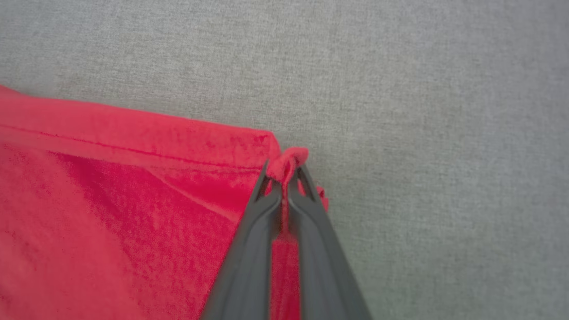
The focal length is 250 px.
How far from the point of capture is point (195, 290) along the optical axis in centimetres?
14.1

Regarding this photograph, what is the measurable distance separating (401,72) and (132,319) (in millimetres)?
219

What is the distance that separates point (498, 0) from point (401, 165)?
15.1 centimetres

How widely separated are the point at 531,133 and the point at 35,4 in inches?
14.61

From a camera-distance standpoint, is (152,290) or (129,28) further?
(129,28)

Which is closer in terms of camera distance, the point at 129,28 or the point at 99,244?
the point at 99,244

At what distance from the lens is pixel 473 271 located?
0.141 m

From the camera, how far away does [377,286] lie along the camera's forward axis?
14.1 centimetres

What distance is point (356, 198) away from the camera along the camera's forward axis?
0.147 metres

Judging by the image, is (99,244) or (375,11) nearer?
(99,244)

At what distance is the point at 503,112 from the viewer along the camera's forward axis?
15.6 centimetres

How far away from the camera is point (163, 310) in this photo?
0.140m

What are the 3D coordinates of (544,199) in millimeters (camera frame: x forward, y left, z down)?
(147, -156, 24)

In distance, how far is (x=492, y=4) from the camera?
173mm

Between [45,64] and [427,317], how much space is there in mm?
294

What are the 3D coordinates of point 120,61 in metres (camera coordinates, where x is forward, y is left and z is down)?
(0.167, 0.113, -0.067)

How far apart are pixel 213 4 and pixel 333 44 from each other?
0.092m

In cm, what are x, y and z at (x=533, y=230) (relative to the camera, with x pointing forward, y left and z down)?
(14.4, -14.6, 4.2)

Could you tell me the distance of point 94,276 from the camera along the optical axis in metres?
0.144

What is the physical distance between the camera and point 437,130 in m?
0.154

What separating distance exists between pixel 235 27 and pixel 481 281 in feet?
0.716
